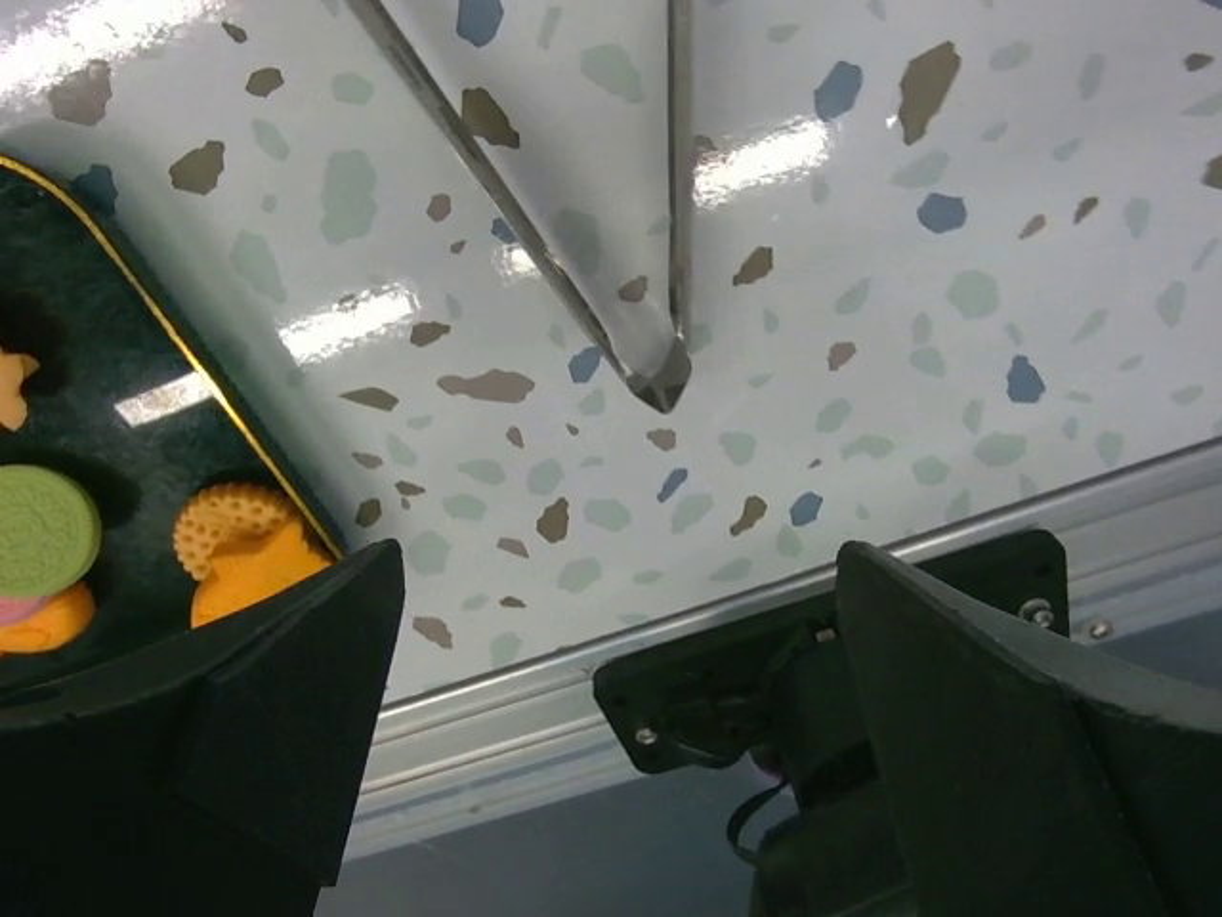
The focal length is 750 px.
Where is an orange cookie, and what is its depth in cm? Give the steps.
Pixel: (226, 514)
Edges: (207, 489), (241, 540)
Size in the image = sqrt((241 - 207)^2 + (540 - 489)^2) = 61 px
True size ≈ 2.0 cm
Depth = focal length * true size / size in the image = 750 * 2.0 / 61 = 24.6 cm
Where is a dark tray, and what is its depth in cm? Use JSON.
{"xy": [83, 306], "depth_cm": 22.4}
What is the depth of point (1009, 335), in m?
0.256
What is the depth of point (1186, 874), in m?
0.062
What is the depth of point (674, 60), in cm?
20.3
